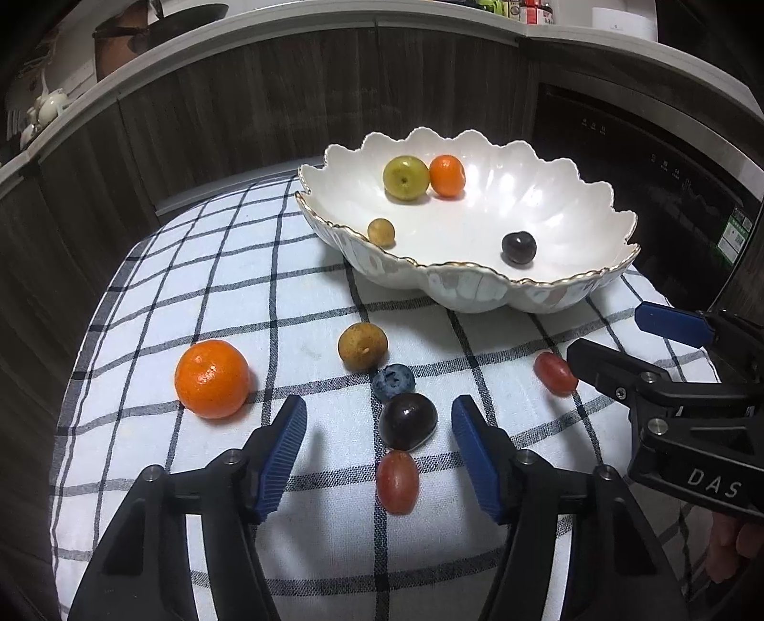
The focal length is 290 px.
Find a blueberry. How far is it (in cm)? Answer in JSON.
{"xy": [393, 382], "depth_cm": 14.4}
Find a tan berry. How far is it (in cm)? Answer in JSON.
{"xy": [380, 232], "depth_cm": 21.9}
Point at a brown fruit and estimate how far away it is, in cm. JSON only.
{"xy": [362, 346], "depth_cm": 15.2}
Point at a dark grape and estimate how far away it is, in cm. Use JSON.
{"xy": [408, 421], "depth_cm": 12.2}
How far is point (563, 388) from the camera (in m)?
0.138
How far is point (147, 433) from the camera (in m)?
0.132
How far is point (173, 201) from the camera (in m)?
0.542
